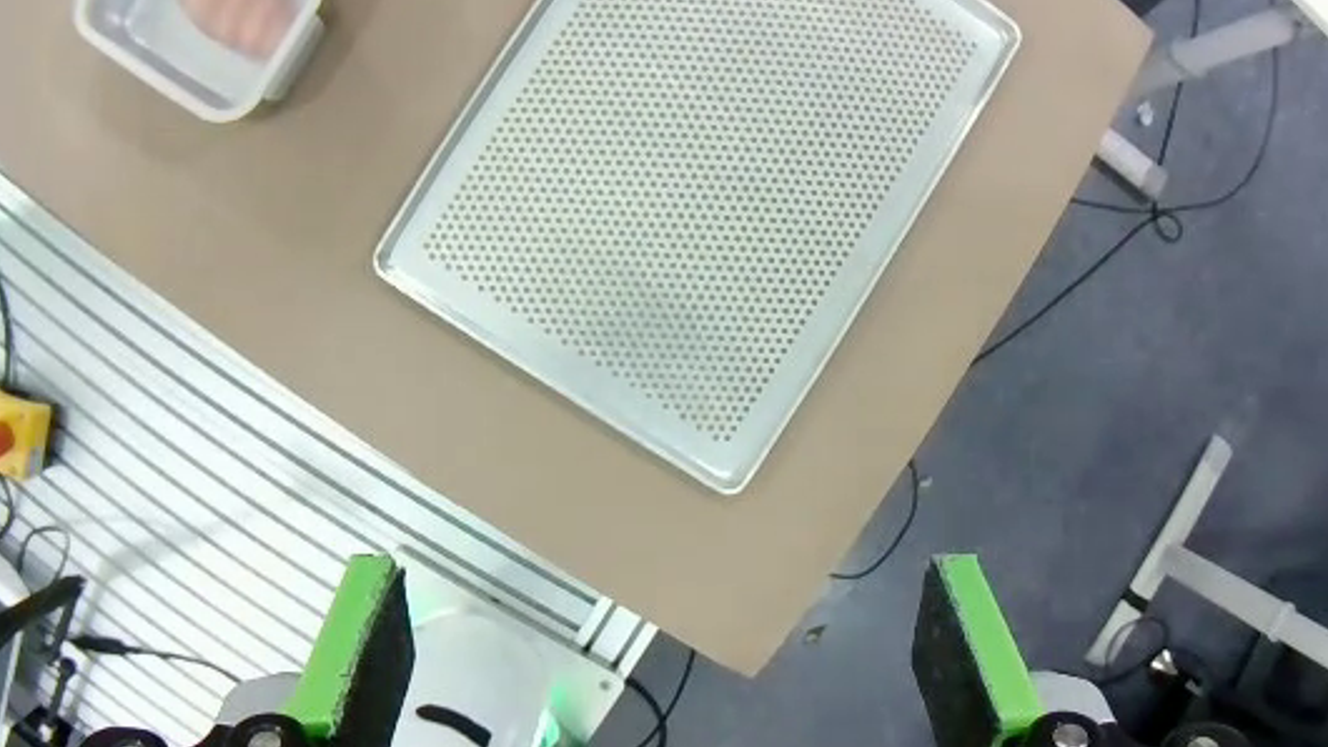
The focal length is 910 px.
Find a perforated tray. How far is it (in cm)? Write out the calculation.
Location: (682, 179)
Endpoints: (519, 33), (883, 265)
Size in pixels = √((883 − 519)² + (265 − 33)²) = 432 px
Real size ≈ 30.5 cm
Distance from the camera = focal length × real size ÷ size in pixels = 910 × 30.5 ÷ 432 = 64.2 cm
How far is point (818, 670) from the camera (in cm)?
159.4
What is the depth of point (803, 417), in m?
0.64
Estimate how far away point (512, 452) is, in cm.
63.5
